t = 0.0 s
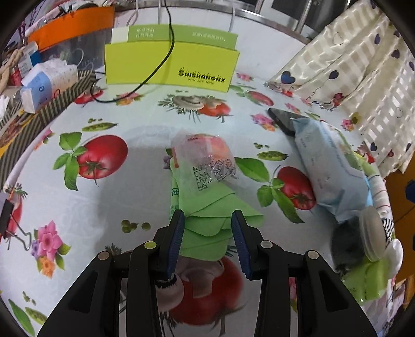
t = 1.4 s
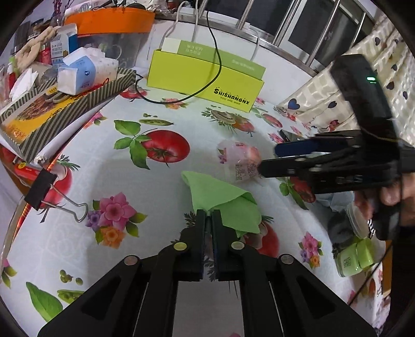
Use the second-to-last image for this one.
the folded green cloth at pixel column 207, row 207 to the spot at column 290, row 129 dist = 21.6 cm
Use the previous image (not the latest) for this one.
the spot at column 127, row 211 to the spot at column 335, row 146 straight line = 24.4 cm
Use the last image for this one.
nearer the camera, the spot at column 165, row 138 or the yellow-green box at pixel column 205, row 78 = the spot at column 165, row 138
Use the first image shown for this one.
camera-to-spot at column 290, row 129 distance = 24.6 cm
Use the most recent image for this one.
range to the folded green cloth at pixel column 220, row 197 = 13.5 cm
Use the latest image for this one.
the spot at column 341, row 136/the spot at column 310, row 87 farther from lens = the spot at column 310, row 87
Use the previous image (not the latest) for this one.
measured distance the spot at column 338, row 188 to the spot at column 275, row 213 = 8.1 cm
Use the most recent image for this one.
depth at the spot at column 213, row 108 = 33.4 cm
